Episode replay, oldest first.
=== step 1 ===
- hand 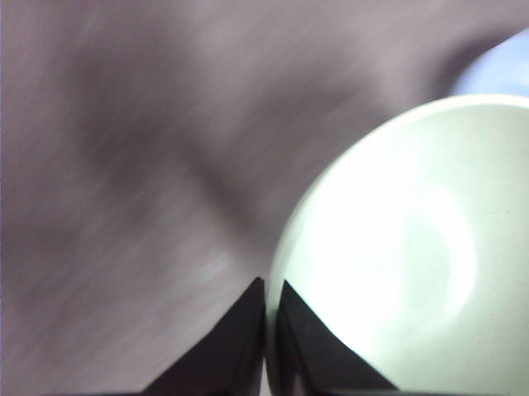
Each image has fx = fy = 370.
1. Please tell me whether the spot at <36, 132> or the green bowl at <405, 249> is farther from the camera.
The spot at <36, 132>
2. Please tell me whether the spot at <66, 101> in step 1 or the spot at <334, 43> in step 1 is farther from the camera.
The spot at <334, 43> in step 1
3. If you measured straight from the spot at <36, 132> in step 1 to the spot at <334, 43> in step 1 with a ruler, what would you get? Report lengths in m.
About 0.202m
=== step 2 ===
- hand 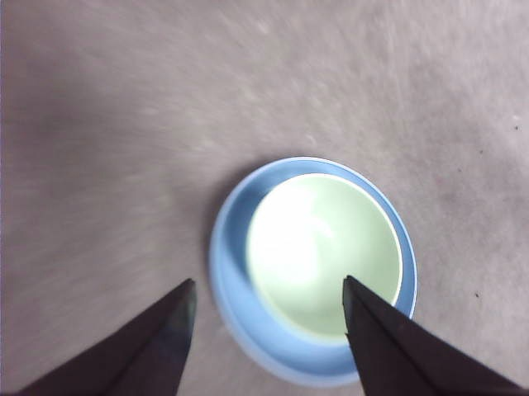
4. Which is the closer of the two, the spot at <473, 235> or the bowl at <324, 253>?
The bowl at <324, 253>
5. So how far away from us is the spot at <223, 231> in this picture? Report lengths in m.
About 0.316m
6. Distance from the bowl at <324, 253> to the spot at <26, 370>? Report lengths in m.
About 0.253m
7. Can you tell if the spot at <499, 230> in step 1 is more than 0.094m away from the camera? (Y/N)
Y
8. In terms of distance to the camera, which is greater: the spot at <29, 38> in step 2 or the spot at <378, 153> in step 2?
The spot at <378, 153> in step 2
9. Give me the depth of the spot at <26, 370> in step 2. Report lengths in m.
About 0.261m
